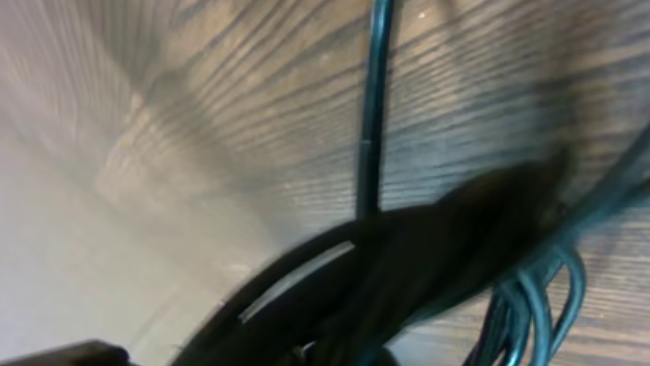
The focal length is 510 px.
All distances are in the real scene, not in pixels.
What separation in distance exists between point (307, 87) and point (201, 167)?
17.4 centimetres

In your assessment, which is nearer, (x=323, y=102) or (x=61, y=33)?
(x=323, y=102)

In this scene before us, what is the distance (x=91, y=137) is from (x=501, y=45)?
0.480m

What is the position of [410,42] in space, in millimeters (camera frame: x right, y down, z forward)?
(21, -34, 120)

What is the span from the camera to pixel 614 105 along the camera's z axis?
0.317 ft

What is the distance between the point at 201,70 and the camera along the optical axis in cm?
20.9

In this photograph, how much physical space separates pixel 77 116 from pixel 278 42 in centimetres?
37.2

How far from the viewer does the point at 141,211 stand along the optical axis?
0.692m

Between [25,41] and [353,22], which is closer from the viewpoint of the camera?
[353,22]

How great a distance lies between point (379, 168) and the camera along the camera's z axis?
0.572 ft

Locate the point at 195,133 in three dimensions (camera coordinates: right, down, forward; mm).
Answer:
(-70, -27, 279)

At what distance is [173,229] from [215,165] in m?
0.357

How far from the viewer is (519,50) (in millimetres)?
102

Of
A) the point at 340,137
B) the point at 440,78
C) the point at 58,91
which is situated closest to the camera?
the point at 440,78

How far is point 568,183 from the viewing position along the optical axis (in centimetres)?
12.2

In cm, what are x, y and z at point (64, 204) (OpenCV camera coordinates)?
(-43.7, 3.7, 87.0)

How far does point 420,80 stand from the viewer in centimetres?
12.8

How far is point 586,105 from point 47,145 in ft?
2.725

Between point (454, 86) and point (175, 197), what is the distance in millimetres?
378

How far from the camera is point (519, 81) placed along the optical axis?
0.108 metres

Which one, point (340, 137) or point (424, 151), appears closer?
point (424, 151)

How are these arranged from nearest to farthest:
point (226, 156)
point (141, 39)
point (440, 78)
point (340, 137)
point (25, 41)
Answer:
point (440, 78) → point (340, 137) → point (141, 39) → point (226, 156) → point (25, 41)

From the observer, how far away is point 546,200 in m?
0.129
